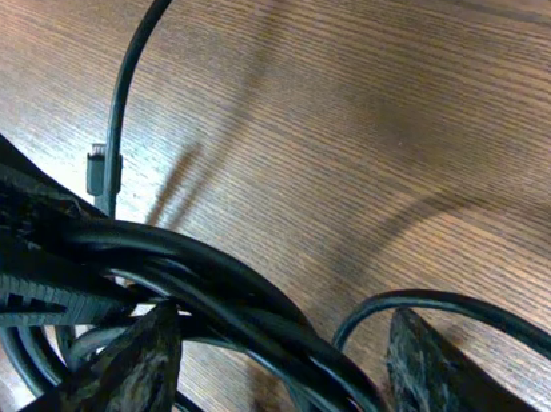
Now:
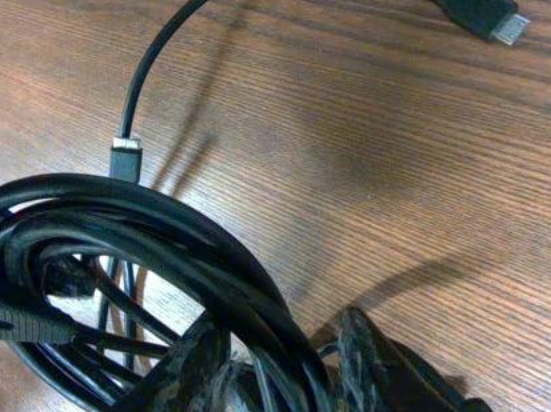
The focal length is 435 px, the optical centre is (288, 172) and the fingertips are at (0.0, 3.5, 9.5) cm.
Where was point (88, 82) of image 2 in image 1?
[76, 6]
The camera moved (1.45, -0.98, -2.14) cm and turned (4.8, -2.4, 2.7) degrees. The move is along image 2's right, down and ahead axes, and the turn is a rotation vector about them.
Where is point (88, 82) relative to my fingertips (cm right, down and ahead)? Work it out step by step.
Match in image 1: (76, 6)
Lens distortion: small
With the camera's turn undone = (76, 6) rotated by (-4.8, 2.4, -2.7) degrees = (97, 58)
Parallax in y = 58 - 82 = -24 px
Pixels from centre = 58 - 172 = -114 px
Depth = (focal length * move down - pixels from centre * move ahead) / parallax = (435 * (-0.98) - (-114) * (-2.14)) / (-24) = (-426.3 - 243.96) / (-24) = -670.26 / (-24) = 27.9 cm
Right of the camera = (x - centre x) * depth / focal length = (88 - 288) * 27.9 / 435 = -12.8 cm
Down from the camera = (y - centre y) * depth / focal length = (82 - 172) * 27.9 / 435 = -5.8 cm
Offset = (right, down, depth) - fingertips = (-12.8, -5.8, 27.9) - (0.0, 3.5, 9.5) = (-12.8, -9.3, 18.4) cm
Is that point where the fingertips would close? no
